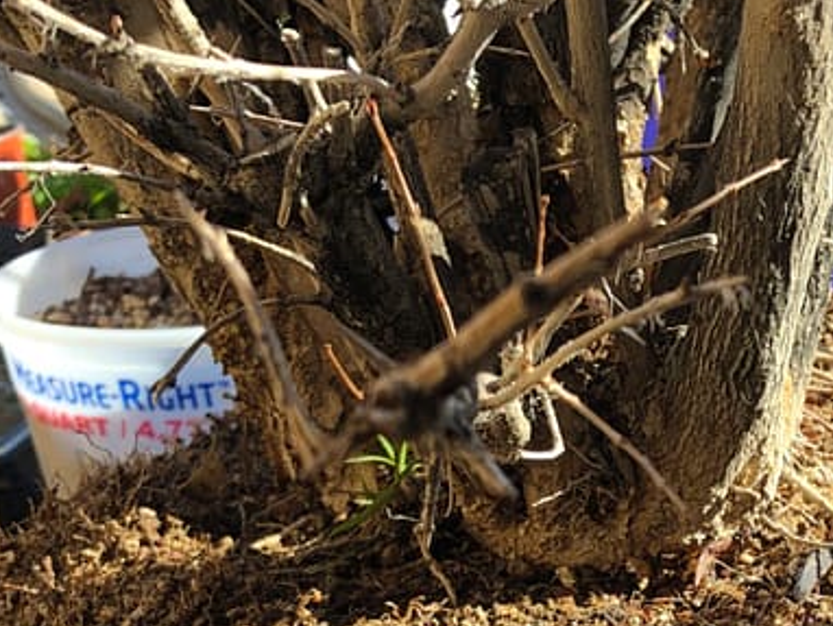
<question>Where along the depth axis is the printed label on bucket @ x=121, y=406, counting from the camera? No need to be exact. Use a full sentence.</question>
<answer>In this image, the depth of the printed label on bucket @ x=121, y=406 is roughly 1.3 m.</answer>
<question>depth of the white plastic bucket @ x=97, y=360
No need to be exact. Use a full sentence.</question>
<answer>Seen from the camera, the white plastic bucket @ x=97, y=360 lies at a depth of 1.3 m.</answer>
